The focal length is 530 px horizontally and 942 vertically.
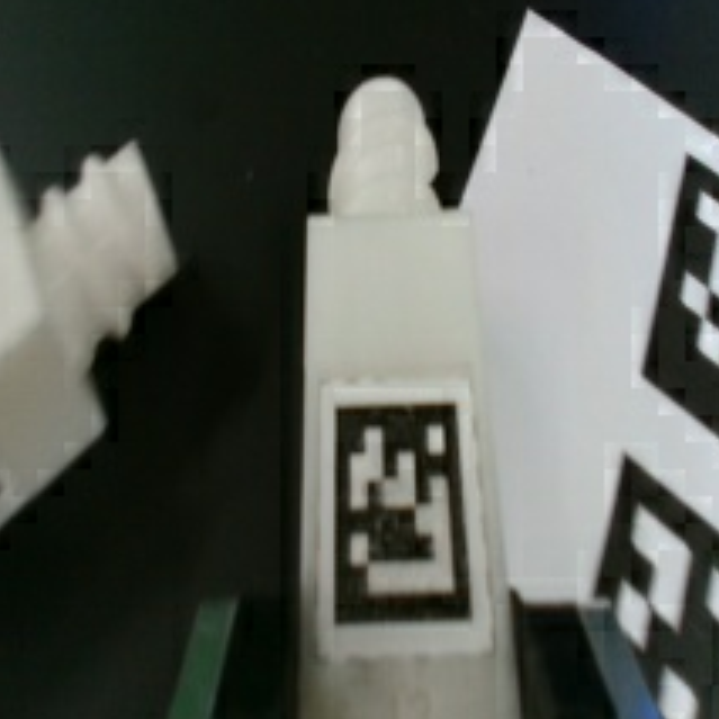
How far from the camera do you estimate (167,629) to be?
0.394ft

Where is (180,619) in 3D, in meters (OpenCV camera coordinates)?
(-0.040, 0.033, 0.121)

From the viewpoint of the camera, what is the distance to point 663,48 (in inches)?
6.56

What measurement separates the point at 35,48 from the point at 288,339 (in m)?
0.101

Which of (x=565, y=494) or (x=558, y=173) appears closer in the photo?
(x=565, y=494)

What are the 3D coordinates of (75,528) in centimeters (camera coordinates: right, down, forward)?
(-6.6, 2.2, 12.6)

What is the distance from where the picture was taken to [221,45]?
0.167 m

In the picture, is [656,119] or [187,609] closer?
[187,609]

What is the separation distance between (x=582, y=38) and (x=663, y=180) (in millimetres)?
36

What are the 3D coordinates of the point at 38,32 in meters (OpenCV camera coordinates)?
(-0.101, -0.058, 0.169)

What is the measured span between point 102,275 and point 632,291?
13.3cm

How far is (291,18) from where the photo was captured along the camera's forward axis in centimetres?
17.1

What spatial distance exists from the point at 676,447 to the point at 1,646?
0.159 metres

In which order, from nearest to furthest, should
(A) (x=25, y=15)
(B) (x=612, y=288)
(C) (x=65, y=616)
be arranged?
(C) (x=65, y=616), (B) (x=612, y=288), (A) (x=25, y=15)

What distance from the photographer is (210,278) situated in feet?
0.472

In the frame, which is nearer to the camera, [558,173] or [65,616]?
[65,616]

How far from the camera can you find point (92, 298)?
4.82 inches

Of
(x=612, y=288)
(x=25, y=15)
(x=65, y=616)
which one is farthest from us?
(x=25, y=15)

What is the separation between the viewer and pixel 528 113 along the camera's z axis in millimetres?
159

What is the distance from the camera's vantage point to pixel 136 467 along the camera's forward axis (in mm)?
130

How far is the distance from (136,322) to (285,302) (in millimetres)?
39

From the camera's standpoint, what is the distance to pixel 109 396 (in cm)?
13.5

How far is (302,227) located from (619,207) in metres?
0.089
